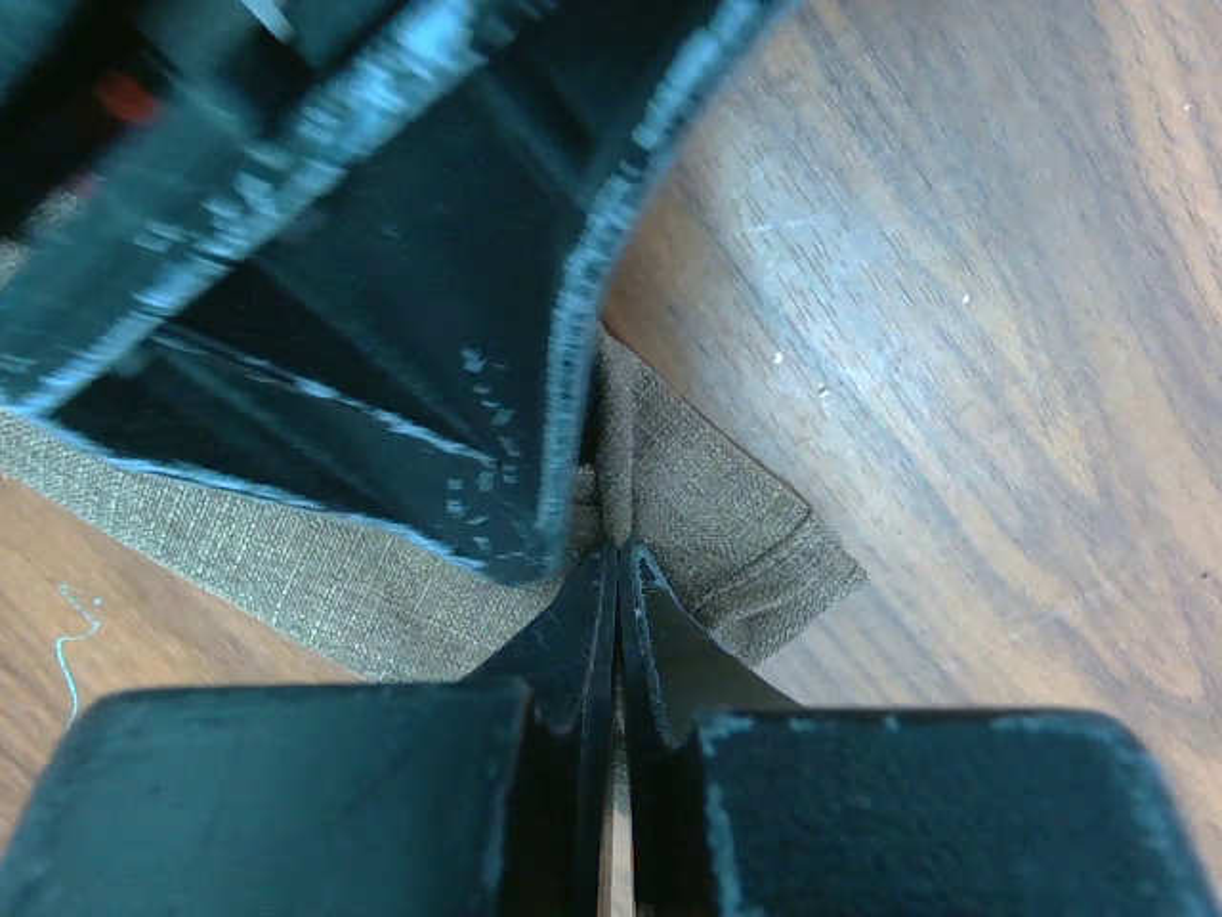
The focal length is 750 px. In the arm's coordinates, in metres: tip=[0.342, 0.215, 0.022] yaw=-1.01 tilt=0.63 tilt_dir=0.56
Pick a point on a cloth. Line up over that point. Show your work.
Cloth: at (753, 562)
Going straight down, the gripper lands at: (619, 540)
Offset right in the picture ~ 0.027 m
Offset up in the picture ~ -0.002 m
Picture right, in the arm's axes = (cos(yaw), sin(yaw)) = (cos(-1.01), sin(-1.01)) = (0.532, -0.847)
Picture up, in the arm's axes = (-sin(yaw), cos(yaw)) = (0.847, 0.532)
Move = offset right * picture right + offset up * picture up = 0.027 * (0.532, -0.847) + (-0.002) * (0.847, 0.532) = (0.013, -0.024) m
Target = tip + move = (0.342, 0.215) + (0.013, -0.024) = (0.355, 0.191) m
Length of the move = sqrt(0.013**2 + (-0.024)**2) = 0.027 m
Lined up to begin with (within 0.02 m)? 0.027 >= 0.02, so no
